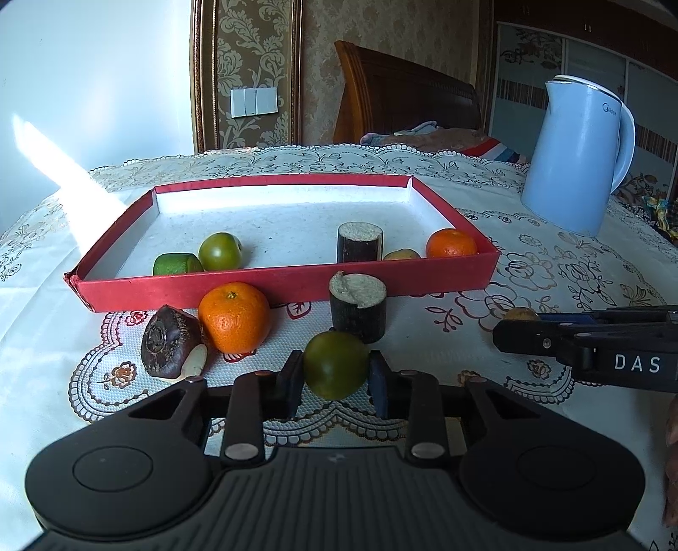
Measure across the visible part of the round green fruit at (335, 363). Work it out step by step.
Actual size ≈ 3.2 cm
Edges: (334, 400), (337, 331)
Apparent size = √((337 - 334)² + (400 - 331)²) = 69 px
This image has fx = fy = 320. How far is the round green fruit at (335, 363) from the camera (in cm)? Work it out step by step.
Depth = focal length × actual size / apparent size = 320 × 3.2 / 69 = 14.8 cm
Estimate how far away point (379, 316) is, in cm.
18.2
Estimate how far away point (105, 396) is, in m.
0.138
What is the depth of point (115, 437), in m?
0.054
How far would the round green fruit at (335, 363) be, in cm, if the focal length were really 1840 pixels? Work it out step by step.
Depth = focal length × actual size / apparent size = 1840 × 3.2 / 69 = 85.3 cm
